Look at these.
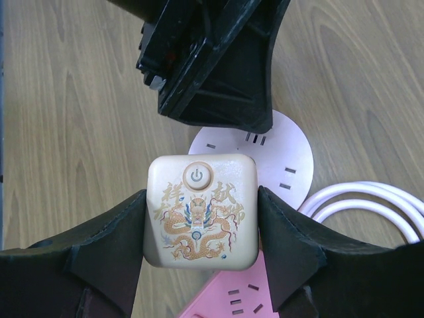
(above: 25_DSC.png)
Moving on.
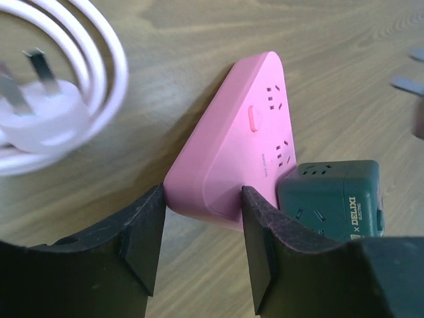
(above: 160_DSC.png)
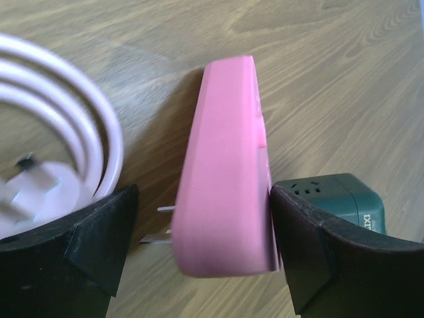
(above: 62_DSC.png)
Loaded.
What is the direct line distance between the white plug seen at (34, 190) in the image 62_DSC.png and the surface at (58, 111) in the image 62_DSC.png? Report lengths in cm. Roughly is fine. 4 centimeters
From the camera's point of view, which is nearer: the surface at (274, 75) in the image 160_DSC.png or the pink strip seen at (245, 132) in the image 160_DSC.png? the pink strip seen at (245, 132) in the image 160_DSC.png
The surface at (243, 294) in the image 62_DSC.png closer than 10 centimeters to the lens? no
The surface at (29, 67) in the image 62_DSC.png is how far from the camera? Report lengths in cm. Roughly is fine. 12 centimeters
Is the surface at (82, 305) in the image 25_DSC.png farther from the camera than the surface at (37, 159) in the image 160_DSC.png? no
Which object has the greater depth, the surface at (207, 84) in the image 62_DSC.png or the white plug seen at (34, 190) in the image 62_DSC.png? the surface at (207, 84) in the image 62_DSC.png
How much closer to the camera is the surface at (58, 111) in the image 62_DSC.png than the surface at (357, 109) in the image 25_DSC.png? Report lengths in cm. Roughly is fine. 9 centimeters
